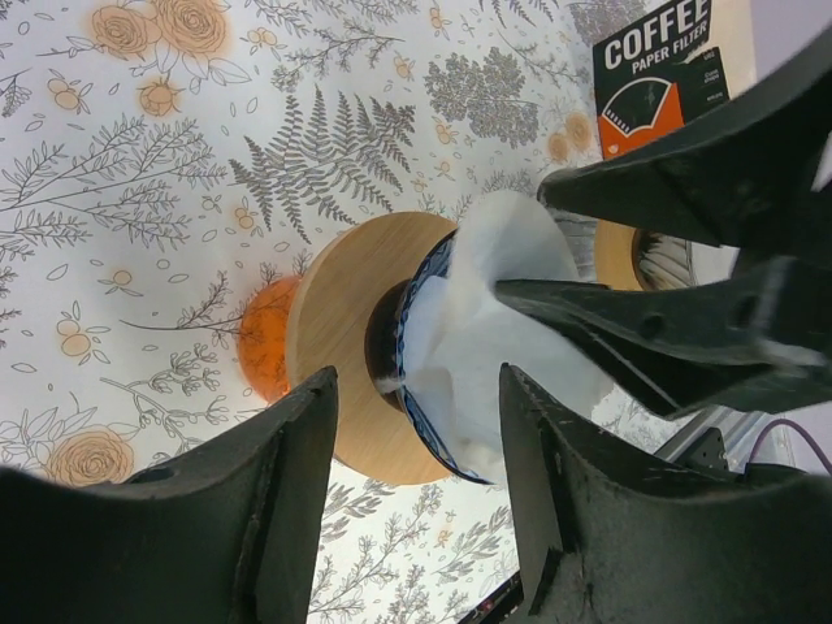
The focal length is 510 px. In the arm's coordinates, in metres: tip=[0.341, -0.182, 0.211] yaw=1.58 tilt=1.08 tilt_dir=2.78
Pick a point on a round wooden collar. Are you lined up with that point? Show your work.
Round wooden collar: at (377, 254)
Going straight down, the gripper lands at: (239, 372)
Gap right in the image ≈ 0.018 m
Gap up in the image ≈ 0.051 m
Image right, in the arm's axes = (cos(yaw), sin(yaw)) = (cos(1.58), sin(1.58)) = (-0.009, 1.000)
Image up, in the arm's axes = (-sin(yaw), cos(yaw)) = (-1.000, -0.009)
Move = gap right * image right + gap up * image up = 0.018 * (-0.009, 1.000) + 0.051 * (-1.000, -0.009) = (-0.051, 0.018) m
Goal = tip + move = (0.341, -0.182) + (-0.051, 0.018) = (0.290, -0.164) m
Distance to move = sqrt((-0.051)^2 + 0.018^2) = 0.054 m
Lined up (within 0.02 m)? 0.054 >= 0.02, so no
